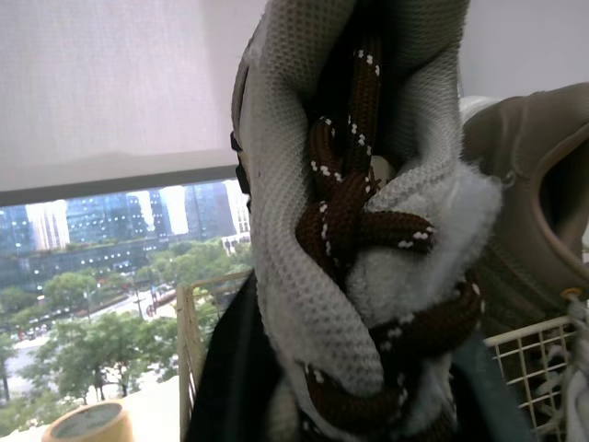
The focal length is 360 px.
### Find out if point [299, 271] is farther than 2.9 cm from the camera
Yes.

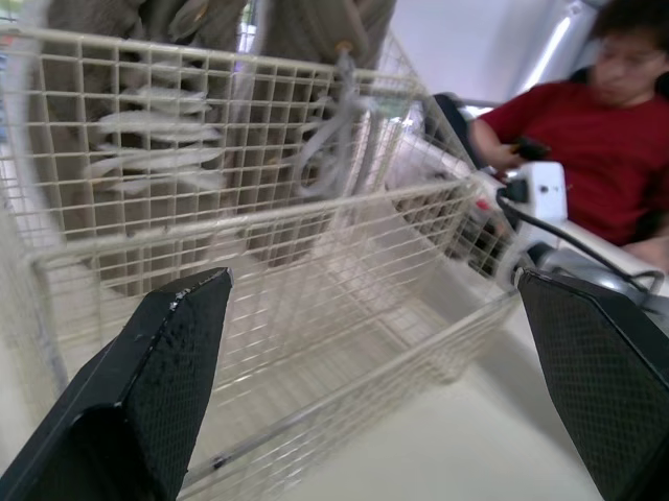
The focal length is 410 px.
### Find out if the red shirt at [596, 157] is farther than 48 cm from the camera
Yes.

